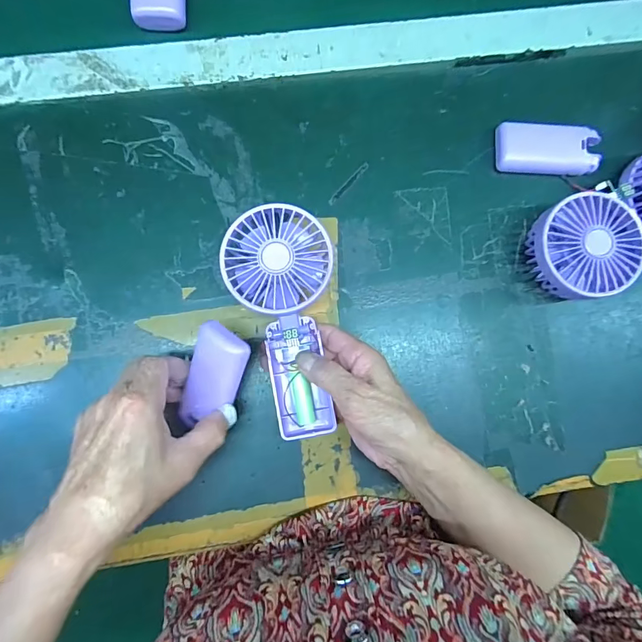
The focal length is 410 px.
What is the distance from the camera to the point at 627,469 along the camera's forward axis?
0.370m

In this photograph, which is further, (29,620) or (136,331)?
(136,331)

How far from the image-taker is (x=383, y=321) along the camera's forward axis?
0.365 metres

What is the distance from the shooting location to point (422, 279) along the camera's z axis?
37.0 centimetres

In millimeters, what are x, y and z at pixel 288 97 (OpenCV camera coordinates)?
(-29, -203, 370)

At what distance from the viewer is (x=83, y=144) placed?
35.8cm

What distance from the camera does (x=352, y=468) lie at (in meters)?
0.355

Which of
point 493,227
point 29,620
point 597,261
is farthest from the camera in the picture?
point 493,227

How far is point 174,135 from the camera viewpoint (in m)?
0.364

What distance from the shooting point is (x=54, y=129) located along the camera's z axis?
358 millimetres

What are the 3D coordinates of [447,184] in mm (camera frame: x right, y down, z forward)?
(115, -125, 375)

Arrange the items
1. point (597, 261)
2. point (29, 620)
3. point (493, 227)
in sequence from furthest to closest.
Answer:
point (493, 227), point (597, 261), point (29, 620)

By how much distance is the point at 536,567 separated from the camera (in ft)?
0.969

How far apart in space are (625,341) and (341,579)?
325mm

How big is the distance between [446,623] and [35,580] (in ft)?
0.725

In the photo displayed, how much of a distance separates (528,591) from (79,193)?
446mm

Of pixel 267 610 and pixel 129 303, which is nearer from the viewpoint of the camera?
pixel 267 610

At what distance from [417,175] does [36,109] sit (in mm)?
340

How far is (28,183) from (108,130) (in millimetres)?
81

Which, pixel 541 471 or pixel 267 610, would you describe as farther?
pixel 541 471

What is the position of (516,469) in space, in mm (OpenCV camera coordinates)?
(171, 130, 362)

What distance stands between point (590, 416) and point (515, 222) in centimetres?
18.7

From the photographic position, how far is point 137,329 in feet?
1.154
